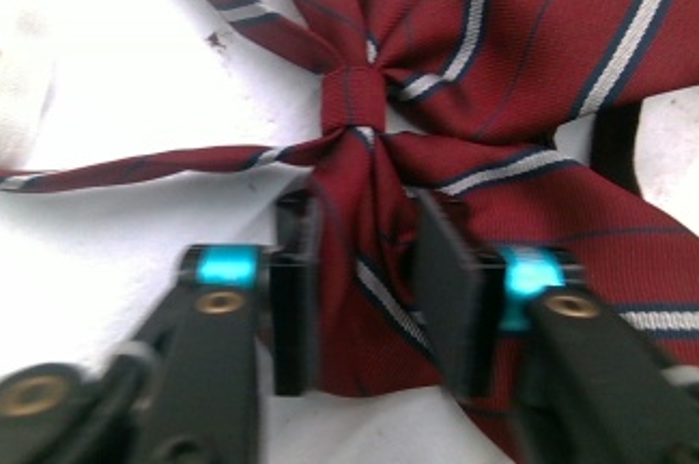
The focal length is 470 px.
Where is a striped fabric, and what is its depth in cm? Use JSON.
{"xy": [543, 39], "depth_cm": 9.9}
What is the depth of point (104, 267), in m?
0.11
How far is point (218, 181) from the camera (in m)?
0.12
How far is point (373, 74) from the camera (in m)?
0.10
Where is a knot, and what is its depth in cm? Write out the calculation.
Position in the image: (351, 82)
Edge pixels: (323, 99), (383, 99)
Size in the image = 383 - 323 = 60 px
True size ~ 1.3 cm
Depth = focal length * true size / size in the image = 470 * 1.3 / 60 = 10.2 cm
